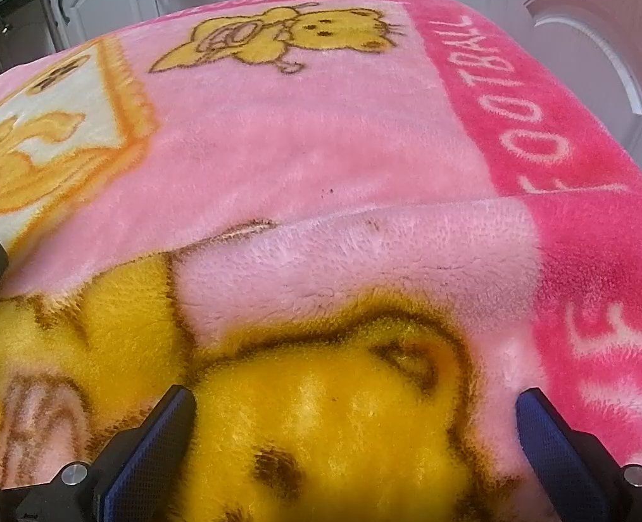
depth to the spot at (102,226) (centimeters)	15.7
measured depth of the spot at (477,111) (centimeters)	19.6
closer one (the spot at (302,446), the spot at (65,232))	spot at (302,446)
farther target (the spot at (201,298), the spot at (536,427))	spot at (201,298)
